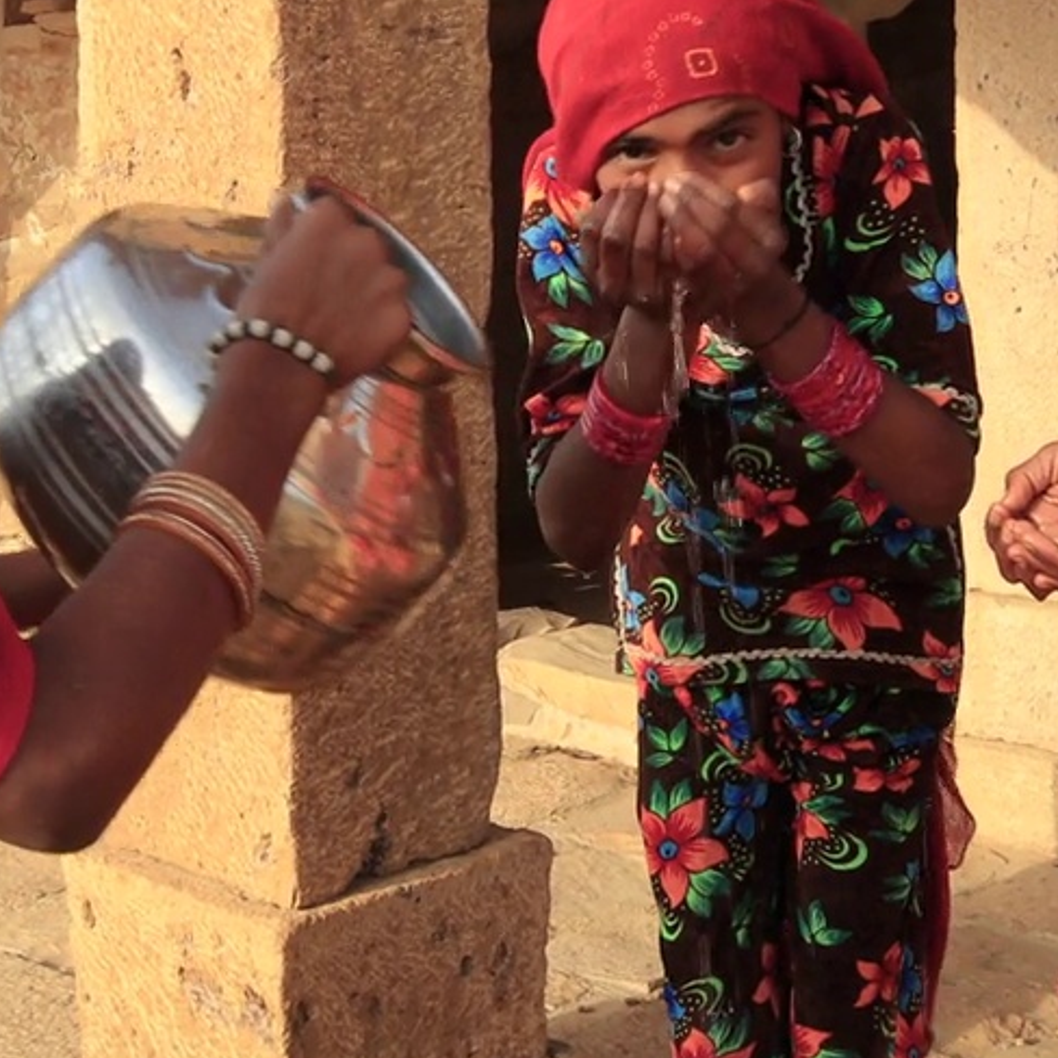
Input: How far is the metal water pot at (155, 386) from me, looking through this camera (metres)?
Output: 1.180
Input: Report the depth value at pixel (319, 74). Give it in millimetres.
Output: 1789
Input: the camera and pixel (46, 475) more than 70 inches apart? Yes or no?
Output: no
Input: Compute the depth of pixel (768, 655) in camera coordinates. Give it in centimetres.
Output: 170.5
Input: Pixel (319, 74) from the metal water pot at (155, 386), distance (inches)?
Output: 25.8
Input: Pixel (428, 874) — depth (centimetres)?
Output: 190.4
